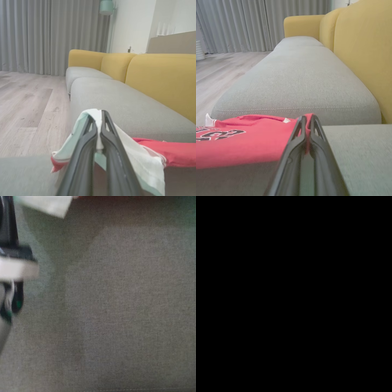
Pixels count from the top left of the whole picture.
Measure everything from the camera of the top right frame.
**Question:** Distance from camera: which is greater, the spot at column 264, row 13 or the spot at column 379, row 94?
**Answer:** The spot at column 264, row 13 sits farther back.

**Question:** How much distance separates the camera from the spot at column 377, row 139?
**Answer:** Looks like 21.3 cm.

**Question:** At what distance from the camera does the spot at column 266, row 41 appear?
**Answer:** 331.8 cm, roughly.

**Question:** Let me check the distance from the spot at column 379, row 94 to the spot at column 200, row 100.
**Answer:** Around 139.2 cm.

**Question:** What depth does the camera see the spot at column 278, row 86 at?
**Answer:** 46.6 cm or so.

